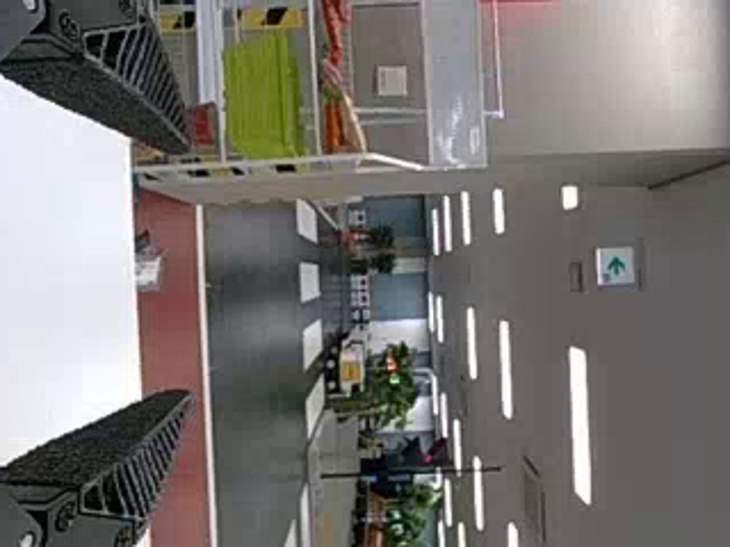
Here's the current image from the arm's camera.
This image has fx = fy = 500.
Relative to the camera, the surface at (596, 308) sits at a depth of 3.71 m.
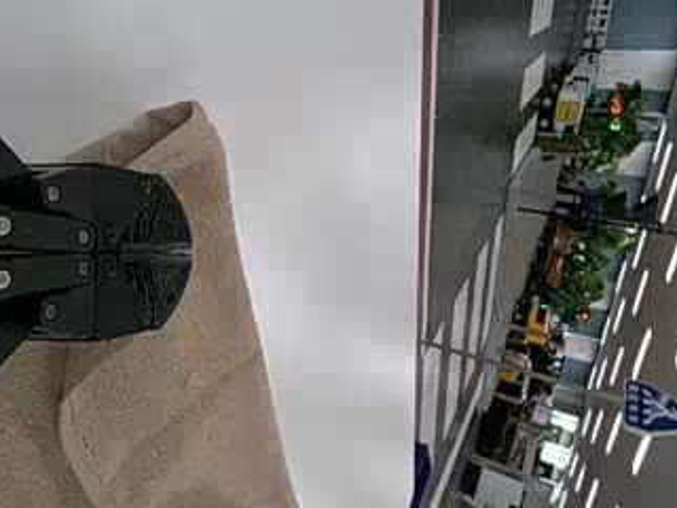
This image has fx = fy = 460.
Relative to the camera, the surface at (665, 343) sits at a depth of 7.32 m.
